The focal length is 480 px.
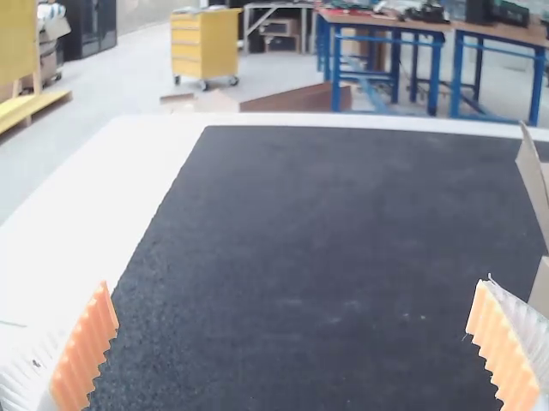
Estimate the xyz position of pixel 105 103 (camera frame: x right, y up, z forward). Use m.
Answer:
(-1.989, 1.165, 4.483)

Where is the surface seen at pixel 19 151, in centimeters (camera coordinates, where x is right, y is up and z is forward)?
(-226.1, 51.0, 321.1)

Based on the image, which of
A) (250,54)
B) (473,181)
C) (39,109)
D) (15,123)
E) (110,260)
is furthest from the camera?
(250,54)

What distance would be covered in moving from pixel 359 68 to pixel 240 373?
5408mm

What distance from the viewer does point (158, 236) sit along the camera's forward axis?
1.796 ft

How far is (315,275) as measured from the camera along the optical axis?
0.48 m

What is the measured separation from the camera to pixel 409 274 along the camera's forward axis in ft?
1.59

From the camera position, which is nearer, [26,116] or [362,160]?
[362,160]

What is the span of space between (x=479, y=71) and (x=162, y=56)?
17.104 ft

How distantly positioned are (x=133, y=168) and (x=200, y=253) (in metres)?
0.32

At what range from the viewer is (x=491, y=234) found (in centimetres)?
56.5

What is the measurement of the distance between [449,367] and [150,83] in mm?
5529

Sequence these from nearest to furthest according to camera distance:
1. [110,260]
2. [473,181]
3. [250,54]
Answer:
[110,260]
[473,181]
[250,54]

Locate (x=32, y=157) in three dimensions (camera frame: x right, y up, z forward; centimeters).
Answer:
(-202.8, 43.3, 308.8)

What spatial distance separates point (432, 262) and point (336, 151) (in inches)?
14.39

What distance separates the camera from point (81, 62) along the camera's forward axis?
7.39 m

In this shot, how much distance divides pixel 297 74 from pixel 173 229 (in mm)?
5417

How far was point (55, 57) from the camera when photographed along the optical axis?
5562 mm

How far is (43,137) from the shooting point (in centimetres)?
353.5

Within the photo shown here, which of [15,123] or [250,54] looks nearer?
[15,123]

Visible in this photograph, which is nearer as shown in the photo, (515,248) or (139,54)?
(515,248)

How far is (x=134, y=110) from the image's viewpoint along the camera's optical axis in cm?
419.8

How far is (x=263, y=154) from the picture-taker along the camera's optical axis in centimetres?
80.5
